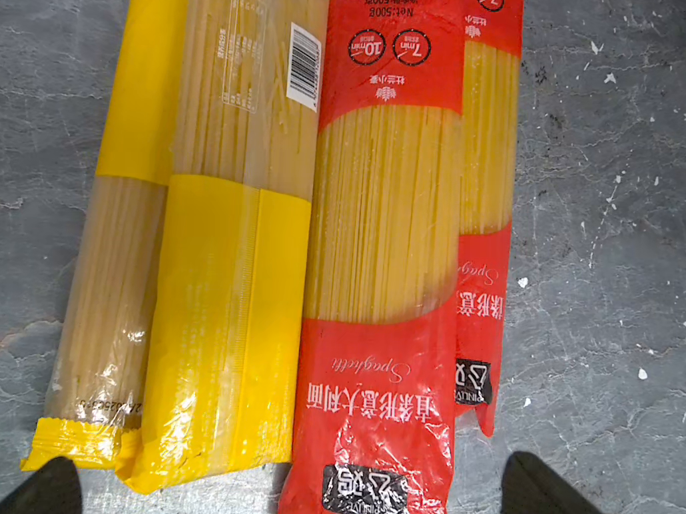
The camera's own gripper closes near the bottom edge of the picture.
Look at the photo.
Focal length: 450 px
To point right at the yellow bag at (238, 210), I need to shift 25 millimetres to the left and 6 millimetres up.
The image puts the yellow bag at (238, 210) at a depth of 207 millimetres.
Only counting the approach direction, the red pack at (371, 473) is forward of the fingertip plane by 81 millimetres.
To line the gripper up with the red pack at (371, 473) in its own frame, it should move 38 millimetres to the right and 103 millimetres down.
